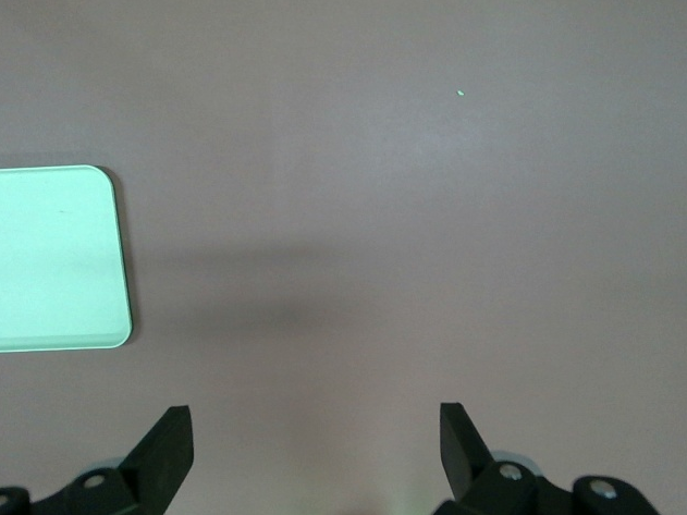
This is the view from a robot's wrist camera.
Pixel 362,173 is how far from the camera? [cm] 57.8 centimetres
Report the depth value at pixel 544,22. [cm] 53.7 centimetres
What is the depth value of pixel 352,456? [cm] 65.7 centimetres
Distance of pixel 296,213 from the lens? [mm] 590 millimetres
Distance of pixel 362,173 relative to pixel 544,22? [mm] 303 millimetres
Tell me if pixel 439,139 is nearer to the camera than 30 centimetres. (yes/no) no
